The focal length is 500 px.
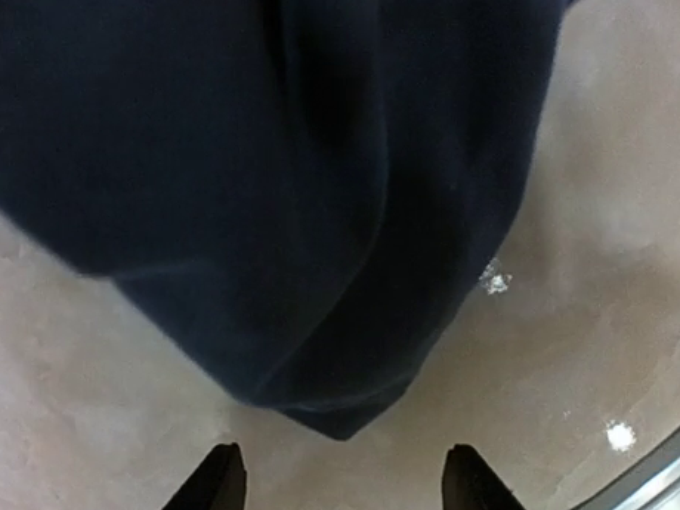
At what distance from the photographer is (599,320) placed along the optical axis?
0.117 m

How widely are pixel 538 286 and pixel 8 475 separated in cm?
18.1

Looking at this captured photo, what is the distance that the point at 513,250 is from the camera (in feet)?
0.361

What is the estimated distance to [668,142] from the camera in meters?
0.101

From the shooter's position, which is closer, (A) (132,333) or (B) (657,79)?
(B) (657,79)

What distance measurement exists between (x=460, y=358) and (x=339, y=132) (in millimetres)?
63

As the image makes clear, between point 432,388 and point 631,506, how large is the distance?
0.324 ft

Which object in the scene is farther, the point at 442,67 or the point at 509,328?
the point at 509,328

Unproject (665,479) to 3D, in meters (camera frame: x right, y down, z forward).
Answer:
(0.112, 0.081, 0.139)

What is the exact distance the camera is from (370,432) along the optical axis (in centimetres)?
12.8

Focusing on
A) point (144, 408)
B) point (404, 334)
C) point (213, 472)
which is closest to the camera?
point (213, 472)

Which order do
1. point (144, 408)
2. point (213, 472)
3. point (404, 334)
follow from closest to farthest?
point (213, 472), point (404, 334), point (144, 408)

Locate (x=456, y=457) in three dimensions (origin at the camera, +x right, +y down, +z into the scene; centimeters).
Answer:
(2.2, 3.9, 9.0)

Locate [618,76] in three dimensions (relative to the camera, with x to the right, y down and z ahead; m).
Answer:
(0.063, -0.039, 0.096)

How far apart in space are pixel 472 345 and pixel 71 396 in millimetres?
110

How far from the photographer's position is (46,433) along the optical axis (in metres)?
0.132

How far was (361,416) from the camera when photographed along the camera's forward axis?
0.123 m

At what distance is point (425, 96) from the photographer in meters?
0.089

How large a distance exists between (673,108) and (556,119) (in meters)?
0.033

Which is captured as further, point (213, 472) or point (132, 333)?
point (132, 333)

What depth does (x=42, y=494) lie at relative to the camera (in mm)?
143

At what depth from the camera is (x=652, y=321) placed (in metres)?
0.117
